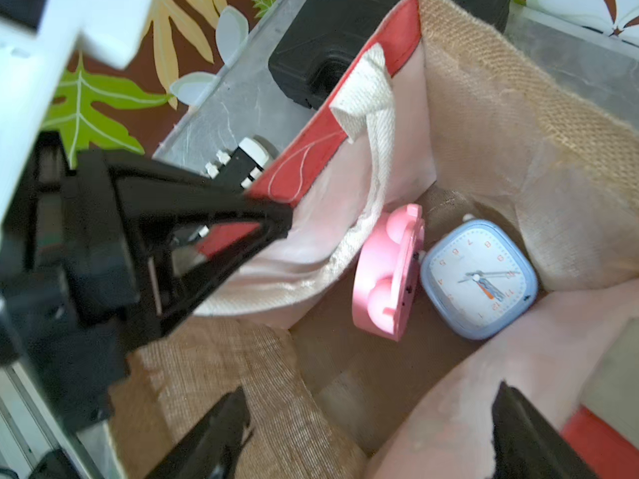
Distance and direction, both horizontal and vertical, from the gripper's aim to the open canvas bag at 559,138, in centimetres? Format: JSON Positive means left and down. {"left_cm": -9, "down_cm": -5}
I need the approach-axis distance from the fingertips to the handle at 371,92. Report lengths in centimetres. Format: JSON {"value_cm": 11}
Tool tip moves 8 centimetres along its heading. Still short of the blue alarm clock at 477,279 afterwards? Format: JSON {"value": true}
